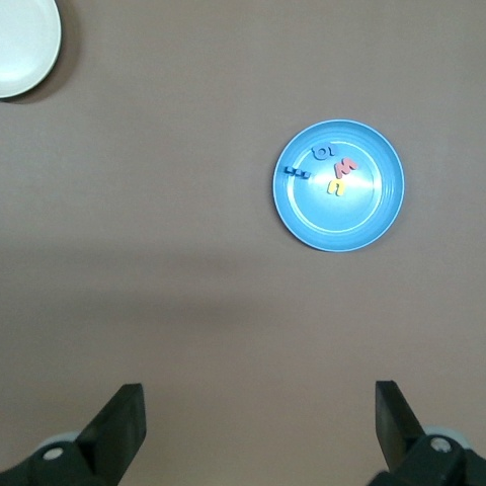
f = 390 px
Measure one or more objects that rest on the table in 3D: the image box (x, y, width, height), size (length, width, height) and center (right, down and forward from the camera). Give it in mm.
1. blue plate: [273, 119, 131, 133]; [194, 191, 18]; [145, -86, 587] mm

